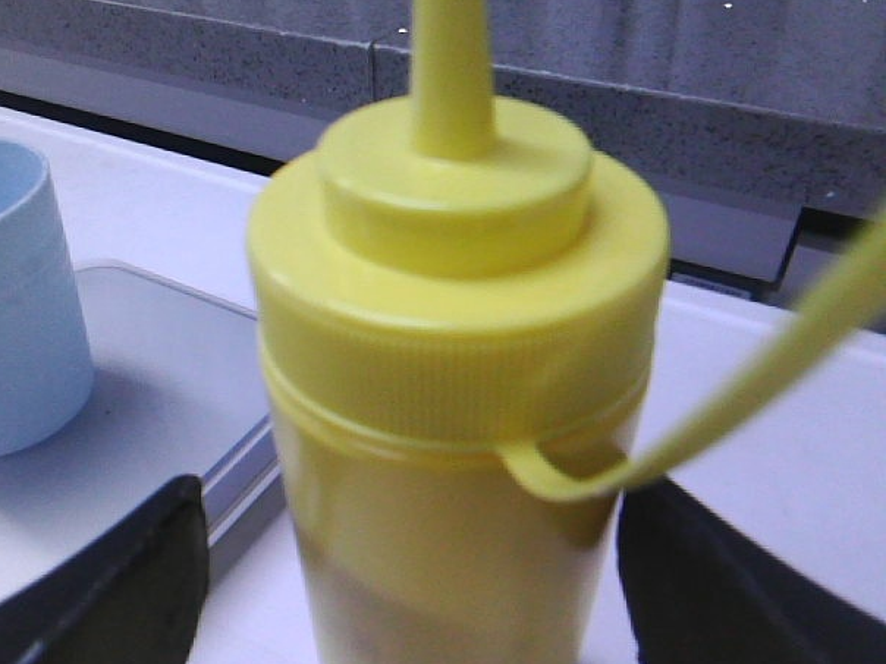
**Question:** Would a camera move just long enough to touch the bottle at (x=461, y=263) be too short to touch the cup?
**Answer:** Yes

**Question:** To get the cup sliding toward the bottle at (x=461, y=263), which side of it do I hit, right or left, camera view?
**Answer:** Left

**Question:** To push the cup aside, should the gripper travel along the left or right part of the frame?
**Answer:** Left

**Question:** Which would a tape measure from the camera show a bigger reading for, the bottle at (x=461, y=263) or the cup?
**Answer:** The cup

